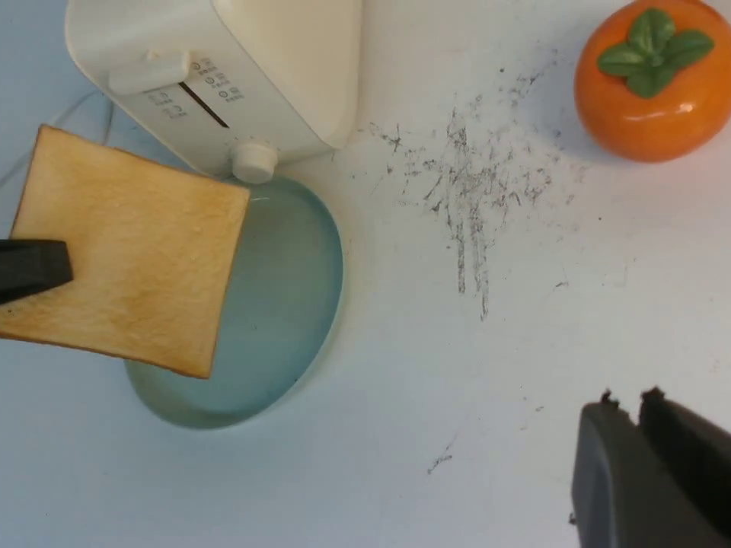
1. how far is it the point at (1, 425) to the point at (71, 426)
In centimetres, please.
about 8 centimetres
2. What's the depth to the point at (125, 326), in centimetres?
about 38 centimetres
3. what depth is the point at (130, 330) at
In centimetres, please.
about 38 centimetres
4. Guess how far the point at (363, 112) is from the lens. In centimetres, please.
about 51 centimetres
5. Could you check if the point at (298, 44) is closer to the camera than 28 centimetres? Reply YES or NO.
NO
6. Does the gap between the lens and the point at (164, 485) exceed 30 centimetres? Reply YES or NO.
YES
